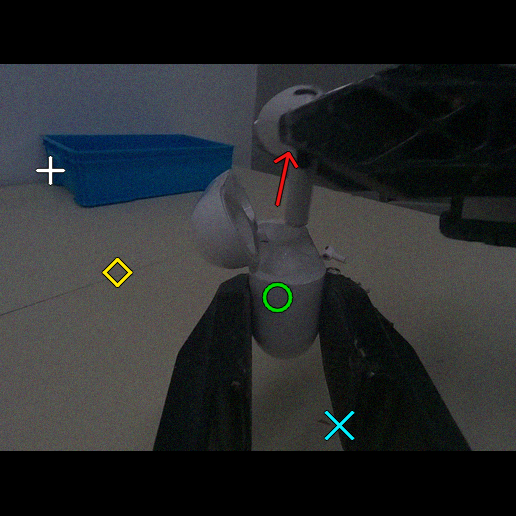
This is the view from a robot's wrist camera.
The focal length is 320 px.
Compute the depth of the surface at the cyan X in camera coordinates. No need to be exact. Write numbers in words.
seventy-one millimetres
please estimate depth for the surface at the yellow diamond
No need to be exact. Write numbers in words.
three hundred eighteen millimetres
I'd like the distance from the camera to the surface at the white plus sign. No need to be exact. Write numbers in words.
five hundred seventy-two millimetres
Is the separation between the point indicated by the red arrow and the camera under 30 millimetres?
no
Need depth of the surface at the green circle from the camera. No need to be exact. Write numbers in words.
eighty-one millimetres
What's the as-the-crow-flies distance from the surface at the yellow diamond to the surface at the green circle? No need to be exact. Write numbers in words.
two hundred seventy-nine millimetres
